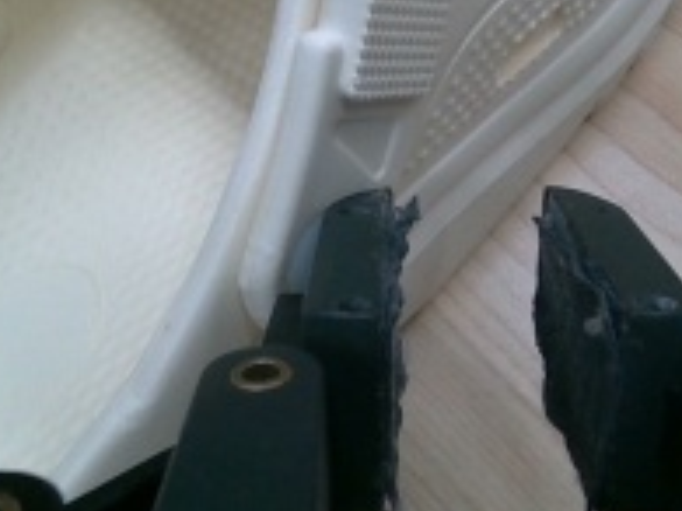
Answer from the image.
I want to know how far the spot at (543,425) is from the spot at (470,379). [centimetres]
1.6

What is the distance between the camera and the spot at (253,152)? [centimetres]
9.0

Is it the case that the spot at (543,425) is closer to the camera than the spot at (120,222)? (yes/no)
Yes.

